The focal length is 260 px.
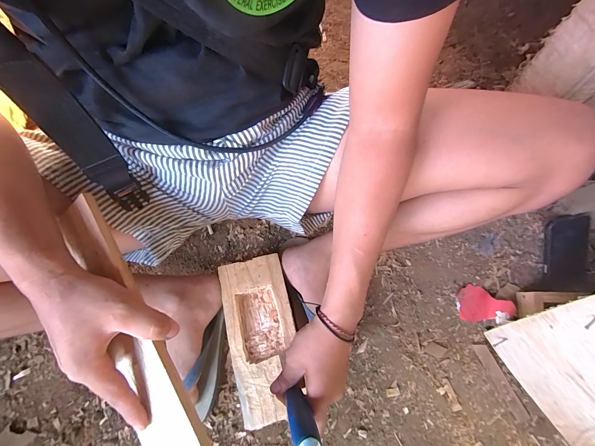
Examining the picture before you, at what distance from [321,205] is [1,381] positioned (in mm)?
633

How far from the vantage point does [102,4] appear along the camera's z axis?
0.585 feet

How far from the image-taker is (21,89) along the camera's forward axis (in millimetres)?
188

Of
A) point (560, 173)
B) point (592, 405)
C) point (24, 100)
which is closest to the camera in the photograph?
point (24, 100)

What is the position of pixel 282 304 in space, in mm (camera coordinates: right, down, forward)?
(-26, 146, 472)

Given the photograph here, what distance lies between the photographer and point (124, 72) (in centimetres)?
22.1

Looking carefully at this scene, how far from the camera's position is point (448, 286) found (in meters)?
0.54

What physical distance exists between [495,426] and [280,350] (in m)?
0.40

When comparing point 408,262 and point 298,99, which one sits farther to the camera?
point 408,262

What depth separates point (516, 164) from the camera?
27.7 centimetres

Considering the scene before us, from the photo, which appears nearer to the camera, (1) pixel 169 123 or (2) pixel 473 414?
(1) pixel 169 123

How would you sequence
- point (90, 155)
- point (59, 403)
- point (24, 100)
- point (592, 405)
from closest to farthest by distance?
point (24, 100), point (90, 155), point (592, 405), point (59, 403)

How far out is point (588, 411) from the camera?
38.5cm

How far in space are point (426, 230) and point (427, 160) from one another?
0.330 feet

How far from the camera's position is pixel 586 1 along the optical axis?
34.9 centimetres

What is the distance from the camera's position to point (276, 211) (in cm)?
36.6

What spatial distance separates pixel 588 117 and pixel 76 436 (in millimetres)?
848

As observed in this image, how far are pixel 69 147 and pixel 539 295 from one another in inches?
28.95

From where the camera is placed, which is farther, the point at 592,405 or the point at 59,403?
the point at 59,403

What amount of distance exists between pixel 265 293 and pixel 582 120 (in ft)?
1.60

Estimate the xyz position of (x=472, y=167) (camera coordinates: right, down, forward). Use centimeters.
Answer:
(19.0, -6.1, 28.6)

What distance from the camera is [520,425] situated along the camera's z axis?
0.47 m

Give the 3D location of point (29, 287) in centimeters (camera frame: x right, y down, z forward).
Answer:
(-21.6, 5.1, 21.2)
